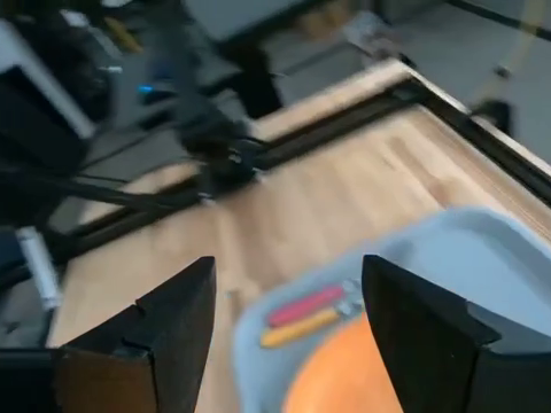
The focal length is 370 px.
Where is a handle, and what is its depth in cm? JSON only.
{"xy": [278, 336], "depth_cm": 44.1}
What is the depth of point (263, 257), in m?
0.550
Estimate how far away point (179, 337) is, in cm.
7.0
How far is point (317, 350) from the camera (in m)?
0.377
